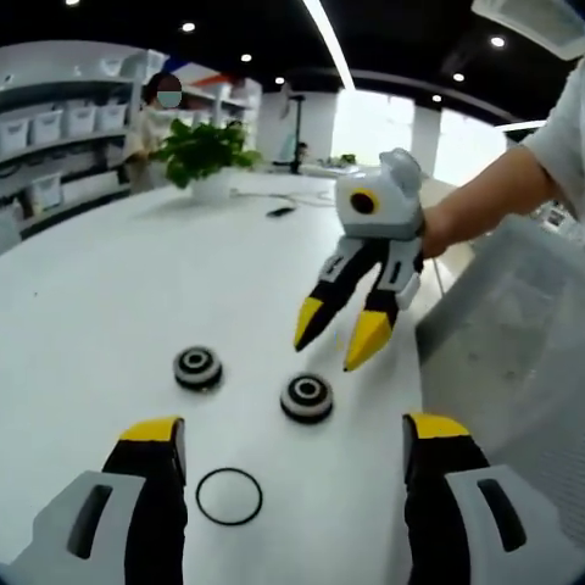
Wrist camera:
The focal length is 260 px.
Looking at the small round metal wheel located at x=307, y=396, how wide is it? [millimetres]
about 39 mm
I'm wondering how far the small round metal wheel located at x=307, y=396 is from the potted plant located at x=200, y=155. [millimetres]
about 768 mm
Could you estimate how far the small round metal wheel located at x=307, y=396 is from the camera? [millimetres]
about 185 mm
